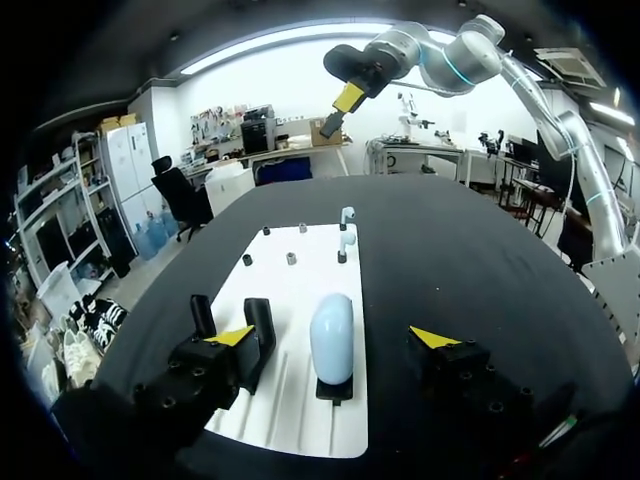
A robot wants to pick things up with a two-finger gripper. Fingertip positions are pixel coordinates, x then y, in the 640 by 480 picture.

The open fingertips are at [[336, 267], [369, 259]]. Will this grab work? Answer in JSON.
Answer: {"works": false, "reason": "slips"}

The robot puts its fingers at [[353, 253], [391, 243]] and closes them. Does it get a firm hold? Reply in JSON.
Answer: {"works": false, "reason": "finger_hits_object"}

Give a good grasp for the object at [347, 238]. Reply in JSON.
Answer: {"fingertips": [[333, 261], [357, 248]]}

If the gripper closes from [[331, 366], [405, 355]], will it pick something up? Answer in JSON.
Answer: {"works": false, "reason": "finger_hits_object"}

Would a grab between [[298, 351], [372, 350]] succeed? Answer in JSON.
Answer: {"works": true}

